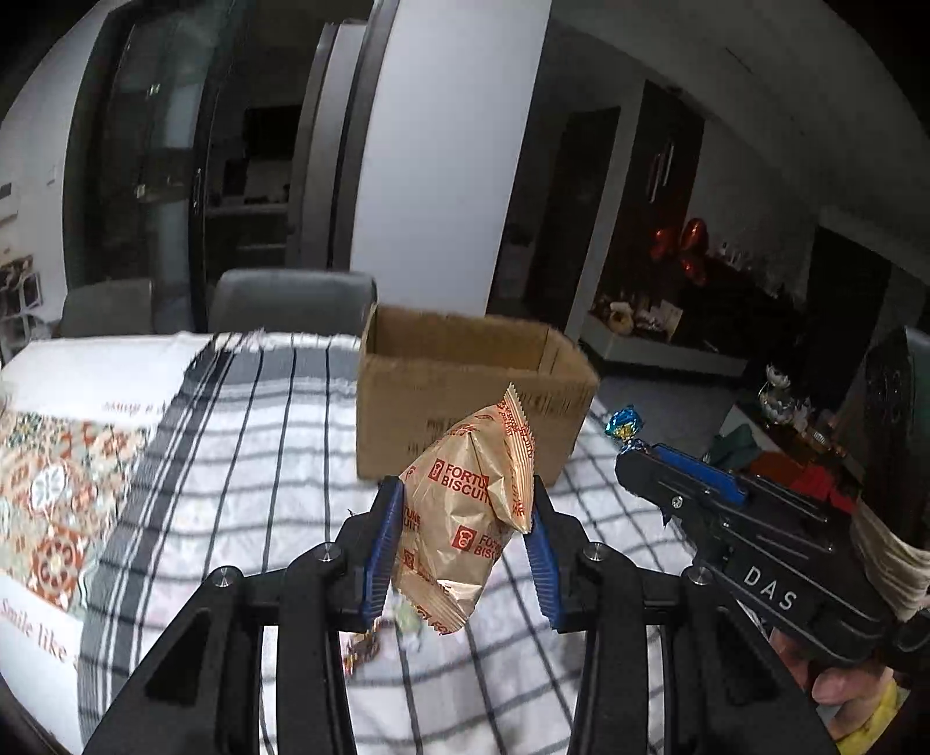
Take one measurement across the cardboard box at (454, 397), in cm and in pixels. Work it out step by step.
Real size ~ 22.5 cm
Edge pixels: (357, 390), (588, 408)
Size in pixels = sqrt((588 - 357)**2 + (408 - 390)**2) = 232 px
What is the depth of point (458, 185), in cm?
120.3
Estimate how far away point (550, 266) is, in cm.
312.2
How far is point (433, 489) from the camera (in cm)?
11.2
